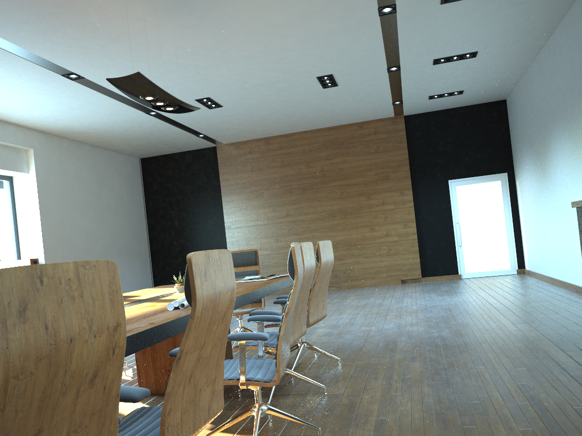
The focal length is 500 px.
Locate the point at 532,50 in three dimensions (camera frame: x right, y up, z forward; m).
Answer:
(3.75, 2.95, 7.80)

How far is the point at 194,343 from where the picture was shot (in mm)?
1863

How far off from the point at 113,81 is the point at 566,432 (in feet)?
12.9

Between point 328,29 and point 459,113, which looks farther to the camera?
point 459,113

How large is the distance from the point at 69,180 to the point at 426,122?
757 cm

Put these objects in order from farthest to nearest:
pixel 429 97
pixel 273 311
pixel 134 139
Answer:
1. pixel 134 139
2. pixel 429 97
3. pixel 273 311

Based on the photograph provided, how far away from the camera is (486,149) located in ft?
35.4

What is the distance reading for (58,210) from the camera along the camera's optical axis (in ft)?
31.4

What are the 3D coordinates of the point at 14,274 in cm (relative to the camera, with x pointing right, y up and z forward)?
(-55, -7, 101)

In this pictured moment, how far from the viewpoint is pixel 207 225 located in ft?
40.4

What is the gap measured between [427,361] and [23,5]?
5.05m

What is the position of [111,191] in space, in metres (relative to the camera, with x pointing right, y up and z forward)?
(-4.05, 1.12, 11.34)

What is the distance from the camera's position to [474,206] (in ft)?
35.7

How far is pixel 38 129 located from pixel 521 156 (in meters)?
9.17

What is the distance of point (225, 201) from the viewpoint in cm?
1208

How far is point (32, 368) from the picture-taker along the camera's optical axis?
3.36 feet

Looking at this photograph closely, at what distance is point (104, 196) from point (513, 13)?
28.1ft

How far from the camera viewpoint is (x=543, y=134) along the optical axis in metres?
8.20

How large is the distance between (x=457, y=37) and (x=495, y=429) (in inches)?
228

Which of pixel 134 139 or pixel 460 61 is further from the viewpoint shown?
pixel 134 139

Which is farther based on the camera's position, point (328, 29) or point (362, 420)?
point (328, 29)

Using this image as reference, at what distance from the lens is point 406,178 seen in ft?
36.4

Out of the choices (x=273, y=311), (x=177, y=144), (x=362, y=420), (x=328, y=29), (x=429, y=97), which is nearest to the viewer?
(x=362, y=420)
